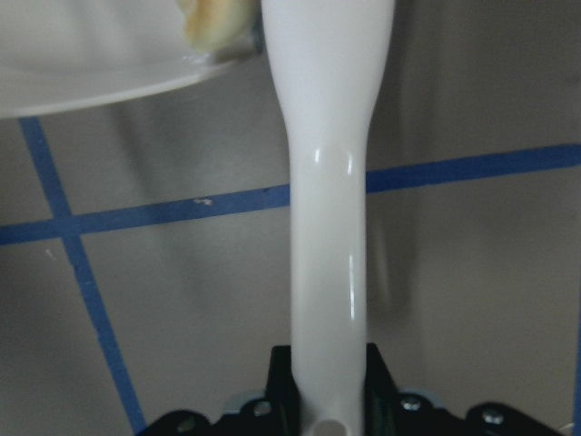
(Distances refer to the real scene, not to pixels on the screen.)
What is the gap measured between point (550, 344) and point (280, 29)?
19.3 cm

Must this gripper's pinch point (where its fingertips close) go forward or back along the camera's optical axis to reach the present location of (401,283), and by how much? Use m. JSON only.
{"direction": "forward", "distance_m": 0.040}

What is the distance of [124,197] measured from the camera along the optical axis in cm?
19.6

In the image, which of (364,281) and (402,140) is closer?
(364,281)

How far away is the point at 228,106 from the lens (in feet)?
0.584

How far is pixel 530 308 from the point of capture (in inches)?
7.86

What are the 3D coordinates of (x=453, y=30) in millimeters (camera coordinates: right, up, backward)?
(62, 73, -162)

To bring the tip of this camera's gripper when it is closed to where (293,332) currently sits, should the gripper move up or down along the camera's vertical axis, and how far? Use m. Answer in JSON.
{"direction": "up", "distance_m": 0.022}

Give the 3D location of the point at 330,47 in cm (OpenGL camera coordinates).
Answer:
(1.1, 5.0, -12.2)

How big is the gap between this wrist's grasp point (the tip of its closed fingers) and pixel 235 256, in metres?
0.070

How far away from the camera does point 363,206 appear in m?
0.132

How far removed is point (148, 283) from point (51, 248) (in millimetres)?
51

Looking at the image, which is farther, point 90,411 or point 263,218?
point 90,411

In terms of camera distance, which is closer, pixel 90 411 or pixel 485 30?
pixel 485 30

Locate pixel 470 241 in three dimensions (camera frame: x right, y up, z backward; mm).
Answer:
(81, -10, -190)

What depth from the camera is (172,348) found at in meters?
0.223

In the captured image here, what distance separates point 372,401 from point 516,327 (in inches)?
4.46

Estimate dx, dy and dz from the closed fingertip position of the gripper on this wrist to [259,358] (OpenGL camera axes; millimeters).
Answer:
(-29, -15, -60)

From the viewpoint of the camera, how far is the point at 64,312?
22.0 cm

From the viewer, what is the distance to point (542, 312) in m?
0.200

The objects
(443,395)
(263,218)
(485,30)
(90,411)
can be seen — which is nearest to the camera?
(485,30)

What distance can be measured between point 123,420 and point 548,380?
0.232 meters

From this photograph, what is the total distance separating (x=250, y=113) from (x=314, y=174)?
2.53 inches

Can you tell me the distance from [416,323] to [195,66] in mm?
155

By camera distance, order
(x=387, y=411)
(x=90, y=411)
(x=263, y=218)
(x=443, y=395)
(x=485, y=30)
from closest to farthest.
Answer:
1. (x=387, y=411)
2. (x=485, y=30)
3. (x=263, y=218)
4. (x=443, y=395)
5. (x=90, y=411)

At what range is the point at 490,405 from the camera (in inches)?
4.23

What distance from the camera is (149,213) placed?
0.648ft
